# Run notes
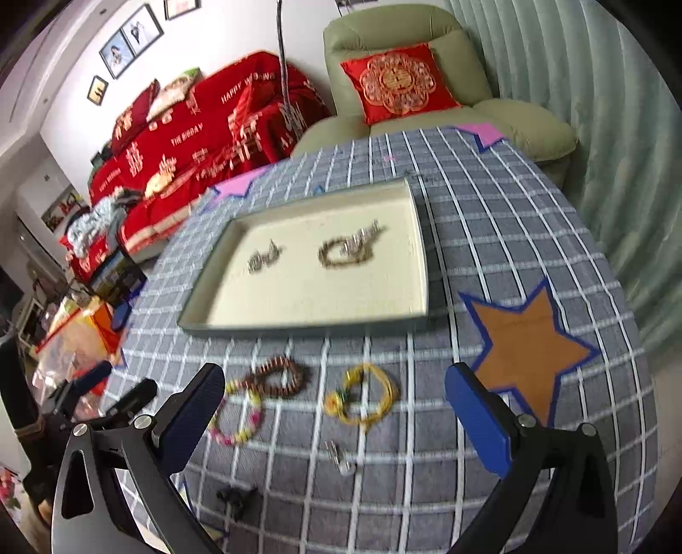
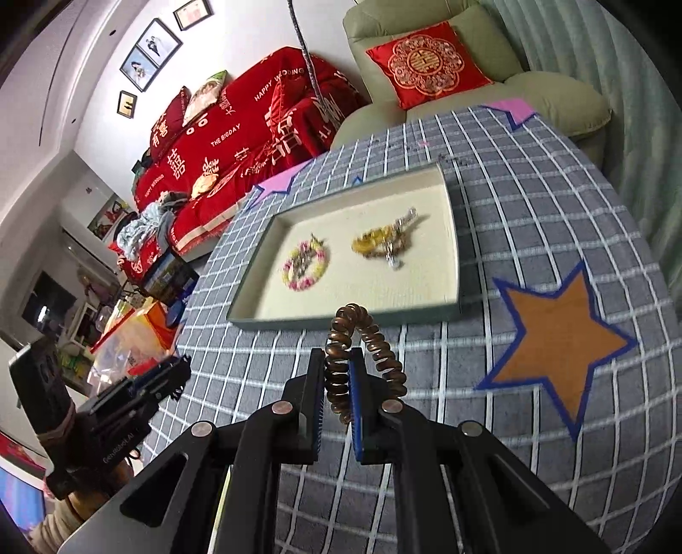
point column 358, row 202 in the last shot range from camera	377 mm.
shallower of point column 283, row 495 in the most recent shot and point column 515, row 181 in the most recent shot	Point column 283, row 495 in the most recent shot.
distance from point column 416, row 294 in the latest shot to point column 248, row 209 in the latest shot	525 mm.
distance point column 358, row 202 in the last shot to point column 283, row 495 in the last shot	388 mm.
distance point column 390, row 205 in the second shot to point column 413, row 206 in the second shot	36 mm.
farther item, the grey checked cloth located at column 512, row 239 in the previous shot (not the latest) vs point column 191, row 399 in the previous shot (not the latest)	The grey checked cloth located at column 512, row 239 in the previous shot (not the latest).
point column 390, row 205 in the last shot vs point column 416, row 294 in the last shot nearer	Point column 416, row 294 in the last shot.
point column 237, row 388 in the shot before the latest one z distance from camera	246 mm.
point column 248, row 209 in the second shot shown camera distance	625 mm.
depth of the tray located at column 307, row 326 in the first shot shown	228 mm.
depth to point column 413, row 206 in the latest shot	320 mm.
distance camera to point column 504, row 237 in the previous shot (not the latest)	253 mm.
